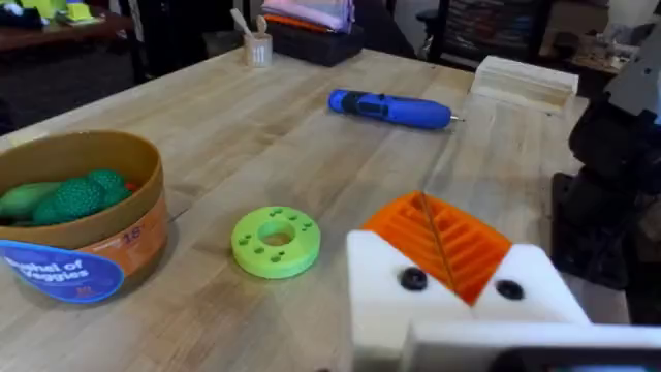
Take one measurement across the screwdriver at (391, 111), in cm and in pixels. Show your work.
Real size ≈ 4.4 cm
Edges: (390, 122), (395, 96)
Size in pixels = √((395 − 390)² + (122 − 96)²) = 26 px
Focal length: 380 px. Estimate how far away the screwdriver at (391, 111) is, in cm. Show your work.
Depth = focal length × real size ÷ size in pixels = 380 × 4.4 ÷ 26 = 64.3 cm
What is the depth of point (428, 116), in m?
0.619
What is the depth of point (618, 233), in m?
0.416
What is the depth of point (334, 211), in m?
0.450
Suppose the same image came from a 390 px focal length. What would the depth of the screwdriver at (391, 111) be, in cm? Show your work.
Depth = focal length × real size ÷ size in pixels = 390 × 4.4 ÷ 26 = 66.0 cm
